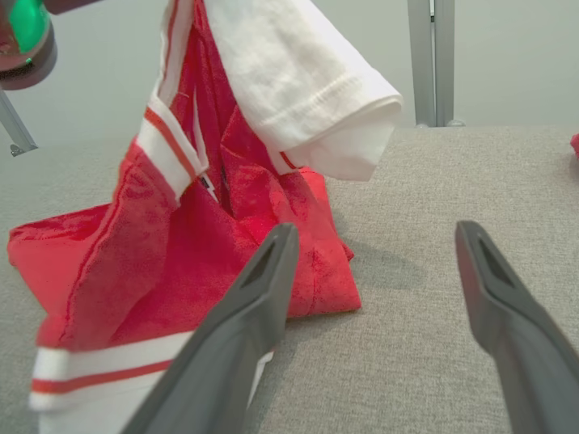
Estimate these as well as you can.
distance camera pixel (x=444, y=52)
Roughly 60.8 cm from the viewpoint.
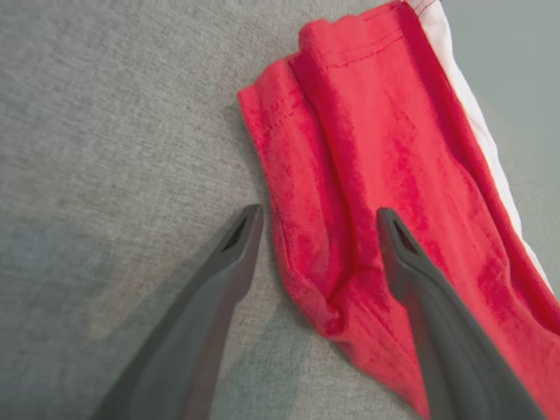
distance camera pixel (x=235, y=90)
Roughly 10.8 cm from the viewpoint.
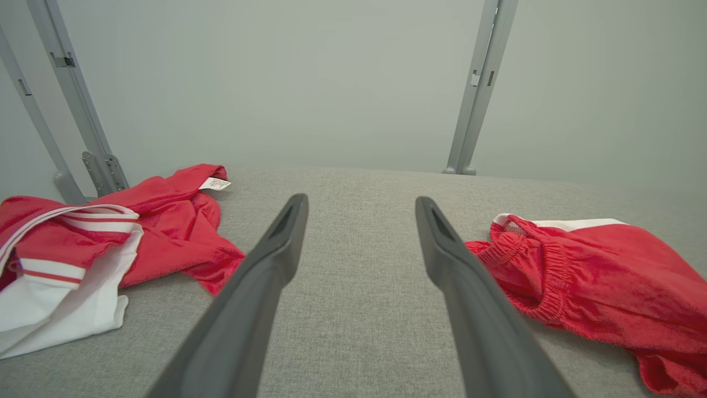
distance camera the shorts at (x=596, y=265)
Roughly 19.5 cm from the viewpoint.
